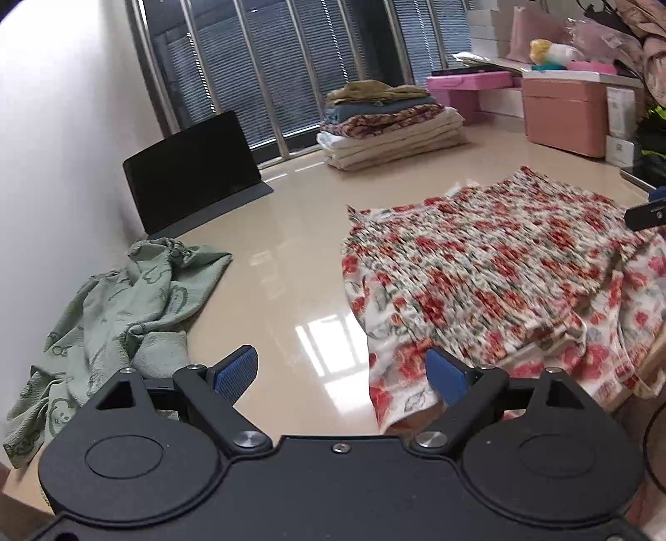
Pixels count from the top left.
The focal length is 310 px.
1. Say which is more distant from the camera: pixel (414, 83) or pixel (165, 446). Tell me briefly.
That would be pixel (414, 83).
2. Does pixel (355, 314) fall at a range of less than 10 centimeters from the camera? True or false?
false
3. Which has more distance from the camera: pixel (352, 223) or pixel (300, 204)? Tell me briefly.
It's pixel (300, 204).
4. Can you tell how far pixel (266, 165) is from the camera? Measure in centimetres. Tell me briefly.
Approximately 76.5 centimeters.
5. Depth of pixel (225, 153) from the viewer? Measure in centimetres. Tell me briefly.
Pixel (225, 153) sits about 60.3 centimeters away.
